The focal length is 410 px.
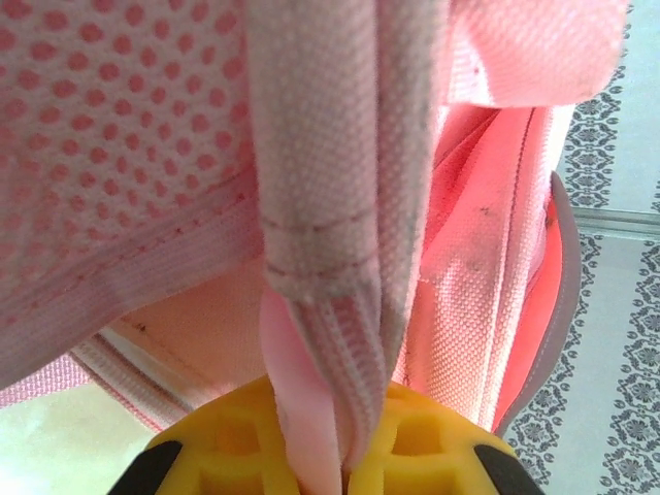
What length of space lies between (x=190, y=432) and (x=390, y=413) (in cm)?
3.5

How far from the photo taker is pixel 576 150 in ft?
2.18

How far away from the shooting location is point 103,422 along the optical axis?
147mm

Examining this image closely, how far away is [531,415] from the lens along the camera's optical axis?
2.275 ft

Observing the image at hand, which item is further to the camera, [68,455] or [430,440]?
[68,455]

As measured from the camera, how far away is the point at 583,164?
68.9cm

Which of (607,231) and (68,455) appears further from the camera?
(607,231)

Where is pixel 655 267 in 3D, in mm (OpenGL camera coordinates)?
(591, -30, -713)

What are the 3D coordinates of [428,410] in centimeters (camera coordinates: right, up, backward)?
(1.9, -2.9, -7.2)

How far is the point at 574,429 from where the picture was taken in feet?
2.15

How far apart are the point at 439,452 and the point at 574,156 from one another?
2.505 feet

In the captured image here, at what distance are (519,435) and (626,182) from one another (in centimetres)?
47.1

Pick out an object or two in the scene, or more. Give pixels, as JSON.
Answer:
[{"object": "pink webbing strap", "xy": [330, 206]}]

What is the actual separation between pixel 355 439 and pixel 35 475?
12.8 centimetres

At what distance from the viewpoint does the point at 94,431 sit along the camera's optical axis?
0.14m

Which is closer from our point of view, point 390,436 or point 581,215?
point 390,436

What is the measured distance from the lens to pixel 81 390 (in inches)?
5.48

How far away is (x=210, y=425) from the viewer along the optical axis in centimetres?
6.8
